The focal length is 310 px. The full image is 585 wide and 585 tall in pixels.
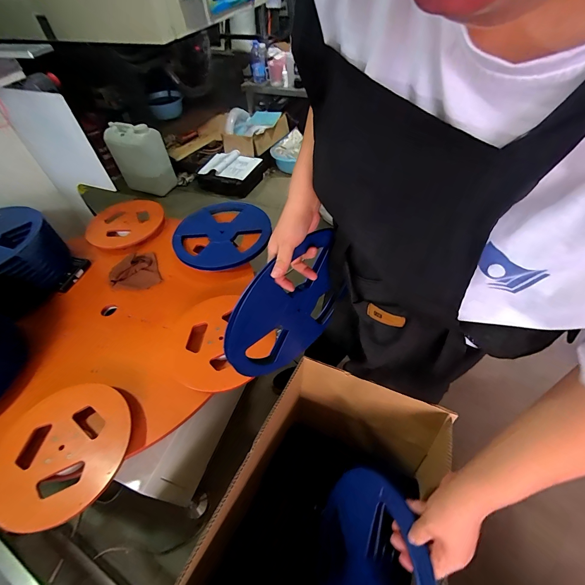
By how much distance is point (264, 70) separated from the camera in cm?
185.3

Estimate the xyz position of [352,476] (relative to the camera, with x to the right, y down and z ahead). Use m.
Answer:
(0.105, 0.324, 0.544)

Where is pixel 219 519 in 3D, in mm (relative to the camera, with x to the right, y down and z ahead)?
(-117, 365, 496)

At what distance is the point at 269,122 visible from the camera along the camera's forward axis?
1.941 meters

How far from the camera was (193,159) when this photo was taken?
6.431 ft

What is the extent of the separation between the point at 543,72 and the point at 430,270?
0.144m

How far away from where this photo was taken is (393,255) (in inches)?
11.51

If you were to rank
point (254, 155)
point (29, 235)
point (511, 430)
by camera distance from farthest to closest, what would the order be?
1. point (254, 155)
2. point (29, 235)
3. point (511, 430)

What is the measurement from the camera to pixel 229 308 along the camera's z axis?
32.00 inches

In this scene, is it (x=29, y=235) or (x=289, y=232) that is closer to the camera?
(x=289, y=232)

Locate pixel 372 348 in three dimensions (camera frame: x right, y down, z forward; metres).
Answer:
(0.133, 0.094, 0.511)

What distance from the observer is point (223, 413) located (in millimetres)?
991

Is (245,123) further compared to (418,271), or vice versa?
(245,123)

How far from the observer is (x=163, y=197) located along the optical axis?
1.776 m

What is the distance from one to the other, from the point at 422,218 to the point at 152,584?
116.5 cm

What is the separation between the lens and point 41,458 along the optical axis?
2.005 feet

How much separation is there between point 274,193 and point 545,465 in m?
1.935

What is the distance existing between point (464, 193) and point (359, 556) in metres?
0.523

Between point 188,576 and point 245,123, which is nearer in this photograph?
point 188,576

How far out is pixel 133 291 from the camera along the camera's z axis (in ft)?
2.988

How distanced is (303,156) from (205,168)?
157.8 cm

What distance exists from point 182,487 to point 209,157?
1.748m

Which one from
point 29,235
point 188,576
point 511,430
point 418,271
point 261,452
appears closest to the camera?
point 418,271
